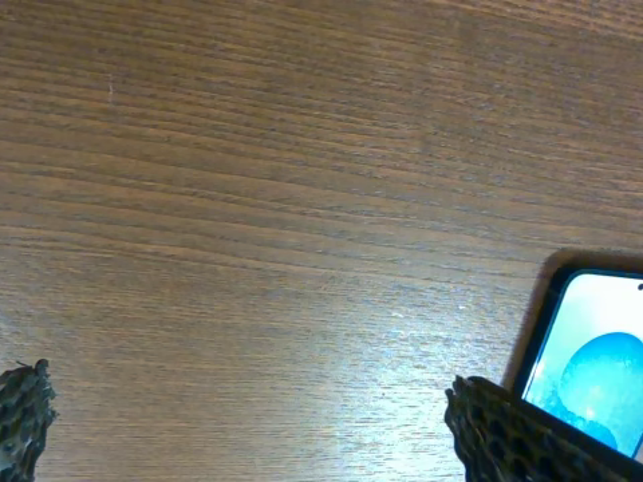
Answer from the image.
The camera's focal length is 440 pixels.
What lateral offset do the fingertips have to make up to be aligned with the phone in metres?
right by 0.163
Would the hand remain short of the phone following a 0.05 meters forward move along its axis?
yes
